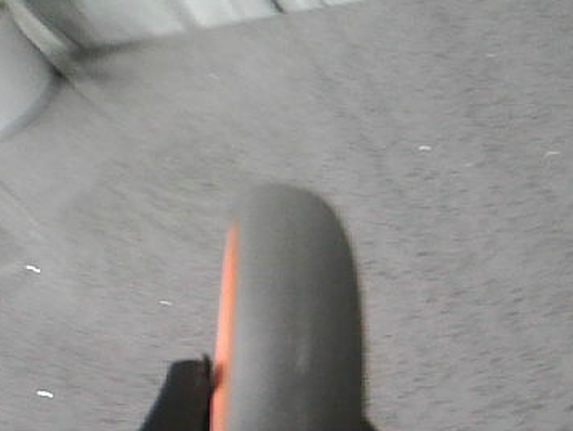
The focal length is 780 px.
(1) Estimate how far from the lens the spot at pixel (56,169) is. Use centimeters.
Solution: 89.9 cm
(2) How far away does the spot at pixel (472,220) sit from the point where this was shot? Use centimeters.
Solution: 49.1 cm
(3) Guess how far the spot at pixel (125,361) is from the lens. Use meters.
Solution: 0.571 m
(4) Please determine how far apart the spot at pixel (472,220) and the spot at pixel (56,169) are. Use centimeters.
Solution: 56.2 cm
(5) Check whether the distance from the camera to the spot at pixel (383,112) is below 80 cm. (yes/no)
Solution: yes
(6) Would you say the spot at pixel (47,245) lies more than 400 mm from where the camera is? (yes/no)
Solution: yes
